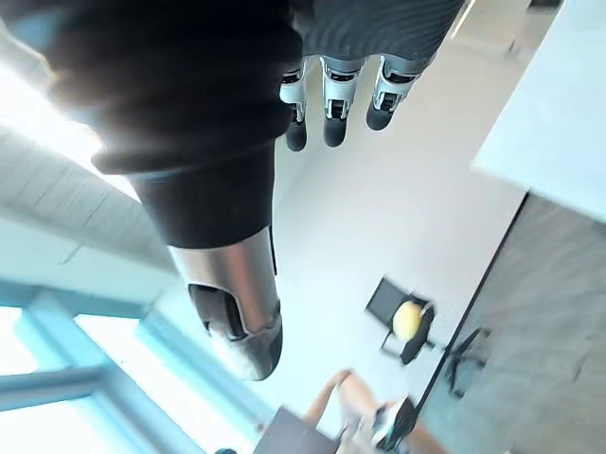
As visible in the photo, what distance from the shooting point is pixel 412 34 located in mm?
73

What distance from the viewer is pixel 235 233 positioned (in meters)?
0.092

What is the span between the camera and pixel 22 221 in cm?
173.9

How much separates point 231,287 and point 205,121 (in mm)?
78

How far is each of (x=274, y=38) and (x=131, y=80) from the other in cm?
2.4

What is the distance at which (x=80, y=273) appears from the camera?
2280 millimetres

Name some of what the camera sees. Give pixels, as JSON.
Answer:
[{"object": "dark chair", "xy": [389, 302]}, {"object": "person", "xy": [351, 407]}]

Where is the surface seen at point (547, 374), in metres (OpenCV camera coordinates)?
(1.145, 0.621, 1.283)

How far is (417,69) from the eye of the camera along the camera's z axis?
4.53 inches

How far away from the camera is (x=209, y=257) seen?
0.103 meters

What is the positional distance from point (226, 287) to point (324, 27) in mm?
91

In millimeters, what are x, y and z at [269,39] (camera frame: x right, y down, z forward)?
(-4, -33, 47)

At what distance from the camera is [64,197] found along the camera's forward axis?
5.929 feet

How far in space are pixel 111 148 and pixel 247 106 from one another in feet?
0.084

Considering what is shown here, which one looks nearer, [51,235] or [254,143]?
[254,143]

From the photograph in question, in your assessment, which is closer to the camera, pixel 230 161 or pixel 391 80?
pixel 230 161

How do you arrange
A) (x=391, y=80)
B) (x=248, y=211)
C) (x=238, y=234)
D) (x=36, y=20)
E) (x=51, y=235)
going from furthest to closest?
(x=51, y=235)
(x=391, y=80)
(x=238, y=234)
(x=248, y=211)
(x=36, y=20)

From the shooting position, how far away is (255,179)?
0.063 m
